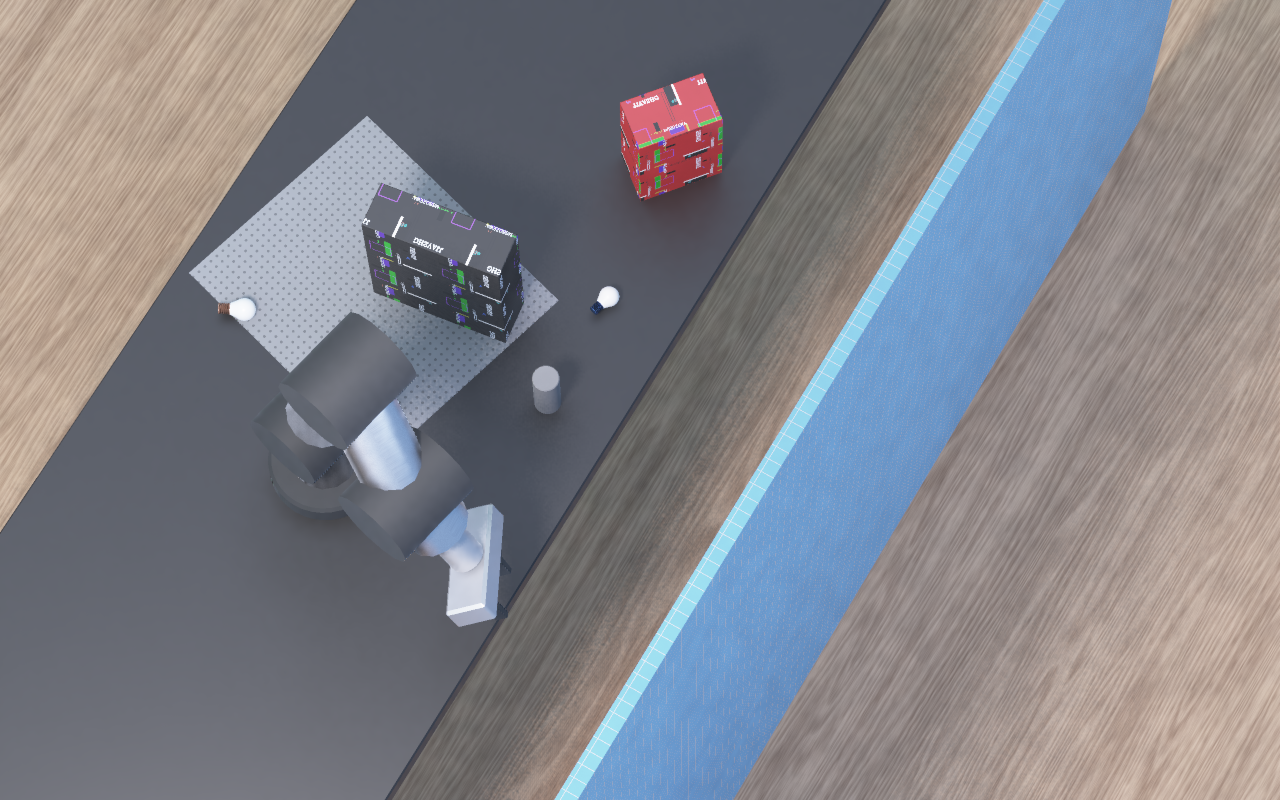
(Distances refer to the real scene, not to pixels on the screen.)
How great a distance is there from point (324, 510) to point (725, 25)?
0.777 m

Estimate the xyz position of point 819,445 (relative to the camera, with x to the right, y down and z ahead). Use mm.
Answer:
(194, 49, 4796)

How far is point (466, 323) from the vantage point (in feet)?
17.011

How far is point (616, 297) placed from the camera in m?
5.193

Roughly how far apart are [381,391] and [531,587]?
1102 millimetres

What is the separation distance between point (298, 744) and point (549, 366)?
518mm

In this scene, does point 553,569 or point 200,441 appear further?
point 553,569

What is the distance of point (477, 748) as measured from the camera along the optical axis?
5.680m

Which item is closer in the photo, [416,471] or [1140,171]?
[416,471]

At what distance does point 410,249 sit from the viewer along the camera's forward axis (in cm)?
502.7

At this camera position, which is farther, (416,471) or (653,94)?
(653,94)

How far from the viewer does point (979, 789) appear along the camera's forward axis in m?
5.655

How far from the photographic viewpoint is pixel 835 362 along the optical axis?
4.660 m

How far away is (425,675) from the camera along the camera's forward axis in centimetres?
506.0

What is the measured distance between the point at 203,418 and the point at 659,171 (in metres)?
0.604

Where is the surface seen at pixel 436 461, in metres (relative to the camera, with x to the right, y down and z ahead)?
(-0.218, 0.066, 4.767)

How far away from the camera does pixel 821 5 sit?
17.509 feet

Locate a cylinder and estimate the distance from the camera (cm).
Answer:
[546,389], 509.0 cm
